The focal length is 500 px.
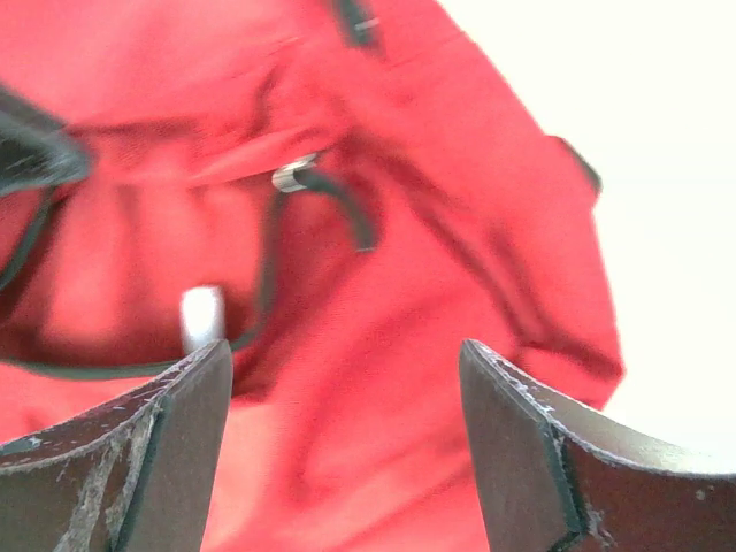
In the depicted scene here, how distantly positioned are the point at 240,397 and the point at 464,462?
106mm

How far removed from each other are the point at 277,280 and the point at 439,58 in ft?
0.46

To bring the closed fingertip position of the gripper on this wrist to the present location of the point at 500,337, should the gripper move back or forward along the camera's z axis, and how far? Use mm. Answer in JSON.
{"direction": "forward", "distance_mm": 77}

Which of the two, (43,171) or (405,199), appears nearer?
(43,171)

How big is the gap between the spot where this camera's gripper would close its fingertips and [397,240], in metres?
0.08

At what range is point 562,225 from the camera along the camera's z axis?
237 millimetres

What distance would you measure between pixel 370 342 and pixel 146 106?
135 millimetres

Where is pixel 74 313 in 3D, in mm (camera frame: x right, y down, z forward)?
(-137, 17, 228)

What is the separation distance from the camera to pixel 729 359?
255 millimetres

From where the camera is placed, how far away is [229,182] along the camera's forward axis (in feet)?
0.73

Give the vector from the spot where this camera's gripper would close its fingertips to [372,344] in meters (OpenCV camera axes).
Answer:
(0.008, 0.009, 0.073)

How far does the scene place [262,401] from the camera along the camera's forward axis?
202mm

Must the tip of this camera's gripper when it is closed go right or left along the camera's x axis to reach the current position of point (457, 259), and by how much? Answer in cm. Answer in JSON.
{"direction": "right", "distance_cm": 4.8}

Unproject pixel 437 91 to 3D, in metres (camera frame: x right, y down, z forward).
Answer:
(0.035, -0.094, 0.254)

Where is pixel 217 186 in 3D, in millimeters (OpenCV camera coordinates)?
(-68, -40, 225)

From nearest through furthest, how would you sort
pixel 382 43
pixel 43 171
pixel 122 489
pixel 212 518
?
pixel 122 489 < pixel 43 171 < pixel 212 518 < pixel 382 43

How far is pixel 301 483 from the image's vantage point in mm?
225

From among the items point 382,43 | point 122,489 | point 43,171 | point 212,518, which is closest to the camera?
point 122,489

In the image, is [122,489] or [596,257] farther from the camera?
[596,257]

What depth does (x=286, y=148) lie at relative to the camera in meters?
0.21

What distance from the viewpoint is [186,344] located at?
9.04 inches

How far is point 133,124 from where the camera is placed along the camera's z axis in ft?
0.64

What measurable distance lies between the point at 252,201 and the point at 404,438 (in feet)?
0.42

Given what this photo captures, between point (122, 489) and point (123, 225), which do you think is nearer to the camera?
point (122, 489)

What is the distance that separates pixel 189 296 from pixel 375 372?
92 mm

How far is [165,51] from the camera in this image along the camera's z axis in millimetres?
232

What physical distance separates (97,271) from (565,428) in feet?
0.71
